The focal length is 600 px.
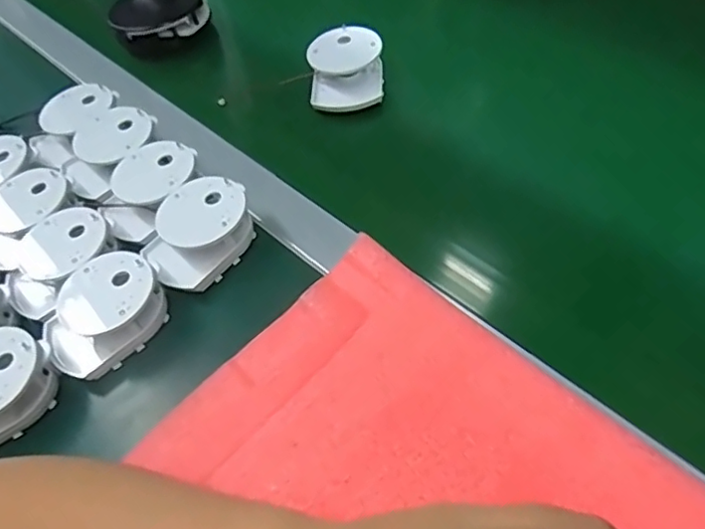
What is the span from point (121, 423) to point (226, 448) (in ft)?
0.249

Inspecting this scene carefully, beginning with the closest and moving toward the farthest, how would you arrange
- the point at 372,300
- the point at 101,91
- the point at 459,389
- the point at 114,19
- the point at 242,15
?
the point at 459,389
the point at 372,300
the point at 101,91
the point at 114,19
the point at 242,15

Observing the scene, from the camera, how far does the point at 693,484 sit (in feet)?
0.906

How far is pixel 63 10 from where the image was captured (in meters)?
1.323

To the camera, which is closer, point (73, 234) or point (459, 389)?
point (459, 389)

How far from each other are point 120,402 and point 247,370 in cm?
8.8

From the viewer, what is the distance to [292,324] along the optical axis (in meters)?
0.367

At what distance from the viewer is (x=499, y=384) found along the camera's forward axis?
322 millimetres

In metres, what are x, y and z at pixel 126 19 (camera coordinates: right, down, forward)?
(-0.220, -0.238, 0.603)

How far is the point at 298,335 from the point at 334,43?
28.5cm

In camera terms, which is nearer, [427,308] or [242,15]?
[427,308]

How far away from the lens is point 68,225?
434 millimetres

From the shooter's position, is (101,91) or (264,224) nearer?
(264,224)

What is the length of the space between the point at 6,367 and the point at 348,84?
1.125 ft

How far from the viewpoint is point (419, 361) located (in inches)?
13.20

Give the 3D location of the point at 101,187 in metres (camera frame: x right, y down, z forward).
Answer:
(-0.196, -0.060, 0.479)

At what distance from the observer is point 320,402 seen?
337 mm

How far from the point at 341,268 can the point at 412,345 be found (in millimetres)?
71

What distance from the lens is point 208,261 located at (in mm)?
432

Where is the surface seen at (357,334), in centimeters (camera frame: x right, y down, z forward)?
(0.3, 4.2, 35.6)

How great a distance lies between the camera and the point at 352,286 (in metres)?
0.372

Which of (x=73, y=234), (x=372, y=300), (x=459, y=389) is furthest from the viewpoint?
(x=73, y=234)

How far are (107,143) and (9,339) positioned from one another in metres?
0.177
